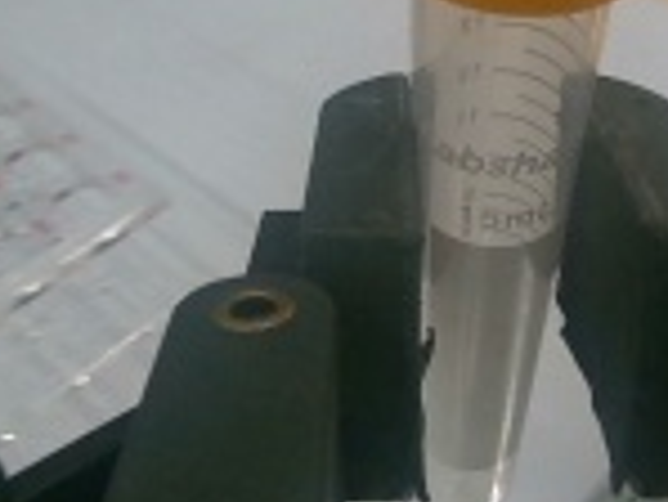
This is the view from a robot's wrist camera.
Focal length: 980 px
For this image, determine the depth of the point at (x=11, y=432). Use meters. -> 0.294 meters.
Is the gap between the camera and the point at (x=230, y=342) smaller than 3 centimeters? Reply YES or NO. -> NO.
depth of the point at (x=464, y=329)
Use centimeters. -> 9.9 centimeters.
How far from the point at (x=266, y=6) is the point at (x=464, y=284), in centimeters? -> 36.2 centimeters.
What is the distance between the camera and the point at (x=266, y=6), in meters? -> 0.436 meters.
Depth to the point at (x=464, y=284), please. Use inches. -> 3.7 inches.
